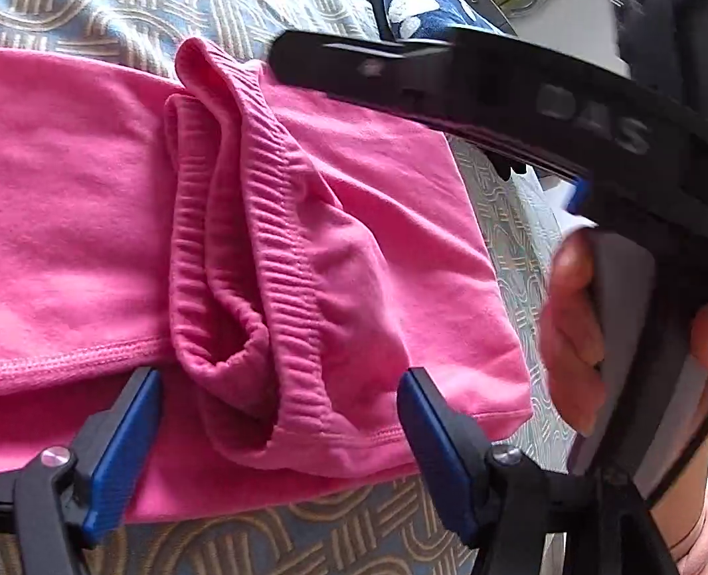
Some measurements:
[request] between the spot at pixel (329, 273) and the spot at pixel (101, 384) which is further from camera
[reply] the spot at pixel (329, 273)
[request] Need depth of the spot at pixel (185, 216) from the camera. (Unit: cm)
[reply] 11.9 cm
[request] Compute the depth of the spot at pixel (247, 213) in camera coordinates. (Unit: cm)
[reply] 11.8 cm
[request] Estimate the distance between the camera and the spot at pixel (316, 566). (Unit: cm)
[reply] 13.8 cm
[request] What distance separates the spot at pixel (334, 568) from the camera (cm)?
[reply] 14.4 cm
